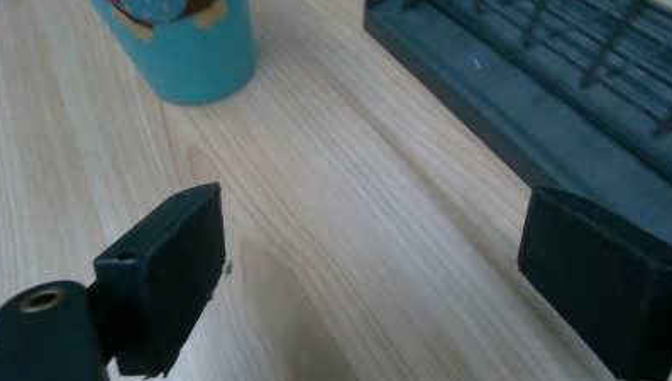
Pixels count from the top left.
Input: Tell me the distance from the viewpoint to the surface at column 600, row 83. Roughly is fine.
Output: 15 cm.
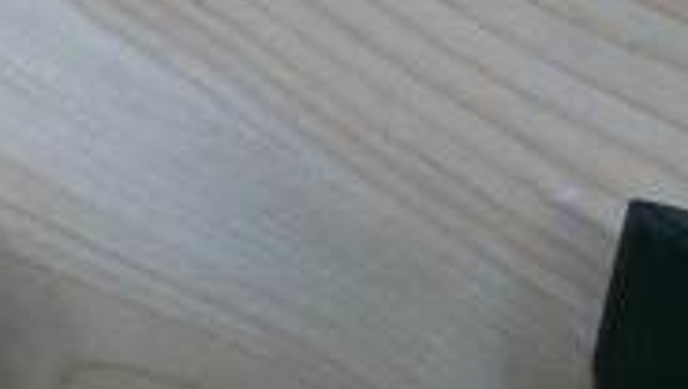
Input: Tell me the distance from the viewpoint to the surface at column 390, row 151. Roughly is fine.
Output: 12 cm.
